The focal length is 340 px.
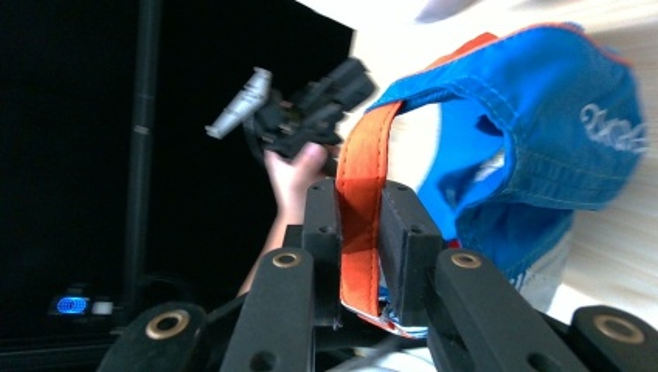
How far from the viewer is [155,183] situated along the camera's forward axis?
1.144 m

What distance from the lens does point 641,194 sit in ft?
0.578

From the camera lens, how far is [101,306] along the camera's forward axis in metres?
1.192

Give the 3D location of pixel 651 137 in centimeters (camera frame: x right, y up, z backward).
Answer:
(16.8, 2.5, -17.5)

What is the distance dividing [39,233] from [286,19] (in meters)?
1.064

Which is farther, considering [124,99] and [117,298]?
[117,298]

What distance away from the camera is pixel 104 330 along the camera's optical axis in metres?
1.186

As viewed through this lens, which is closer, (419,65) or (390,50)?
(419,65)

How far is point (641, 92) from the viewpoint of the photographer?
0.181 meters

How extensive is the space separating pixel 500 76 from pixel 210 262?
133.3cm

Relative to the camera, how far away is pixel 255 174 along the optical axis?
4.110 feet

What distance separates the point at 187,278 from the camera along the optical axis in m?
1.277

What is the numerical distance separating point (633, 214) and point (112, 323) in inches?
58.17

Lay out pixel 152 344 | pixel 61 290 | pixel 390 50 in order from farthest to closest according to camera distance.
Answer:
pixel 61 290
pixel 390 50
pixel 152 344

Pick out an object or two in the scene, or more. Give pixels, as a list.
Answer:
- cap (526,132)

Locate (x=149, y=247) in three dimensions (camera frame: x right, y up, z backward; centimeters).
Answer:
(-63.6, -22.0, -119.6)

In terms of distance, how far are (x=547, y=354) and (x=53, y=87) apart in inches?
50.73

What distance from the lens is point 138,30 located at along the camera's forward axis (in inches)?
39.52
